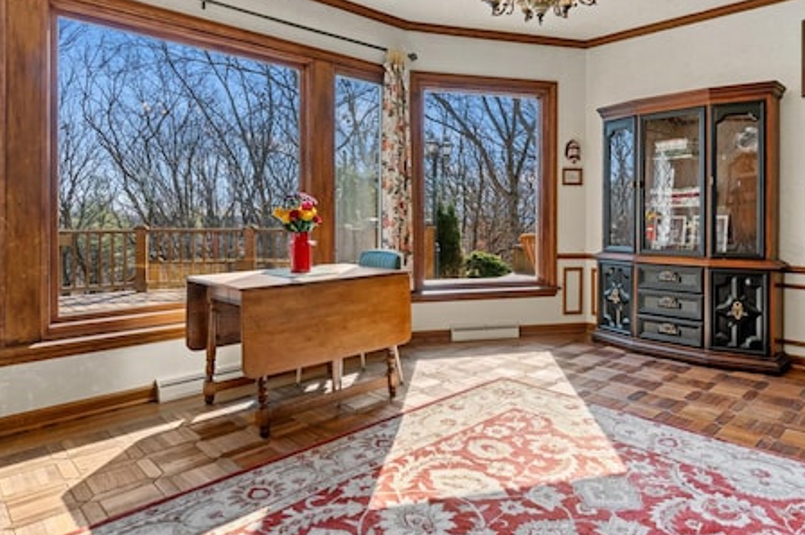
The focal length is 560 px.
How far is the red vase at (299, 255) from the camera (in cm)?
290.6
